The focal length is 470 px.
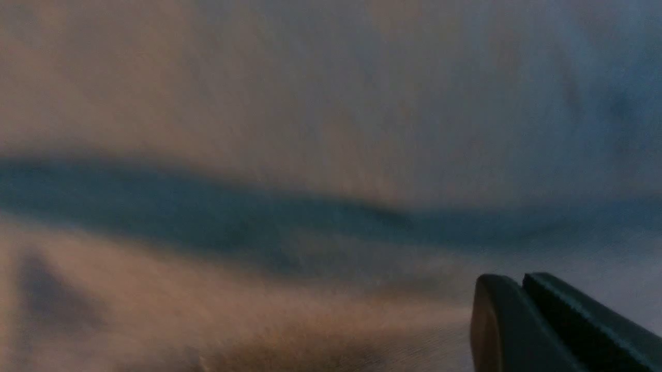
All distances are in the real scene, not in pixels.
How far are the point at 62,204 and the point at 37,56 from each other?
47 mm

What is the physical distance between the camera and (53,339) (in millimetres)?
155

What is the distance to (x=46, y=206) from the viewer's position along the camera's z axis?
5.96 inches

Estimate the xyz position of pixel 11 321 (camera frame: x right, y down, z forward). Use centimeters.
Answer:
(-10.4, 4.2, 15.2)

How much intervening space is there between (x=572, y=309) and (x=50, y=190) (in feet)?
0.500

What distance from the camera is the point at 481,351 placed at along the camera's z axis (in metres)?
0.108

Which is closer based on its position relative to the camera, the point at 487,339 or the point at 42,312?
the point at 487,339

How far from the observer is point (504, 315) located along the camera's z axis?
96 mm

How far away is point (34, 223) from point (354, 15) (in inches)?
5.01

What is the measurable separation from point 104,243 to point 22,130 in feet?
0.142

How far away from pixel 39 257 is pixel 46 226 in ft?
0.035

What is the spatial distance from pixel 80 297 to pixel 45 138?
53 millimetres

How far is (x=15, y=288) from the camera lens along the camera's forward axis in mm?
151

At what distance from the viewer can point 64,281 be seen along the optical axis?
0.154 m

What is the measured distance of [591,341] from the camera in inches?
3.47

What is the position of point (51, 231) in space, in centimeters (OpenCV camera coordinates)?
(-9.1, 1.3, 15.2)

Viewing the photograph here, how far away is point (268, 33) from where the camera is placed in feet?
0.519

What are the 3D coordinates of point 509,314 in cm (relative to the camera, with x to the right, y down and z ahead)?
(3.6, 2.5, 9.6)

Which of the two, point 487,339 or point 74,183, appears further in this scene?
point 74,183

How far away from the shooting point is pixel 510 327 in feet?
0.303
